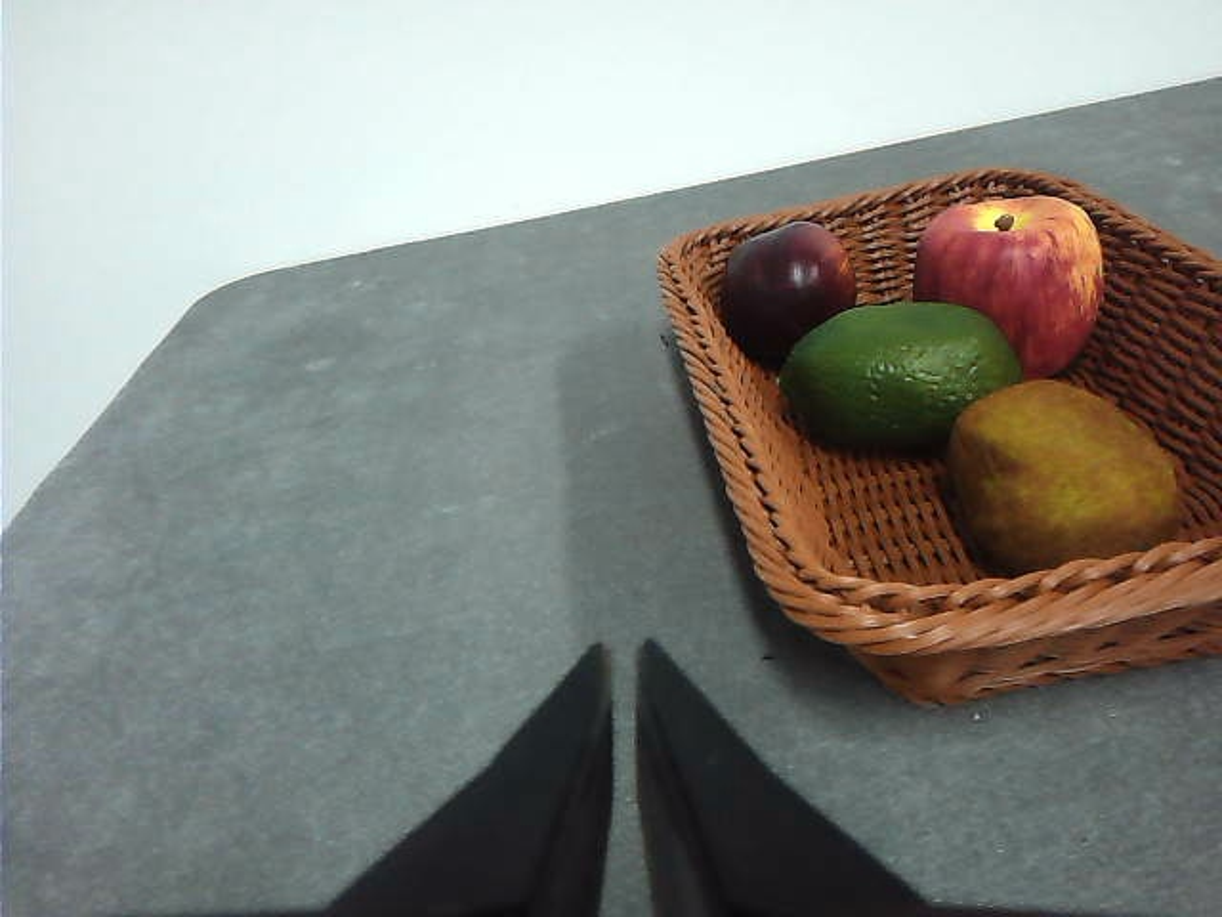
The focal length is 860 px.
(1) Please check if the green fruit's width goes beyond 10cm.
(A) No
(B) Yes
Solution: (A)
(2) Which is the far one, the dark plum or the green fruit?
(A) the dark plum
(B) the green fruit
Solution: (A)
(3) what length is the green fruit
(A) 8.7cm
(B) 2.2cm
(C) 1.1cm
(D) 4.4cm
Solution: (A)
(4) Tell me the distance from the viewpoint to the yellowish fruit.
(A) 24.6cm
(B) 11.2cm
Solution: (A)
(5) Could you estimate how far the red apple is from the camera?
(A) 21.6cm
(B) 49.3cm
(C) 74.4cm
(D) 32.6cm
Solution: (D)
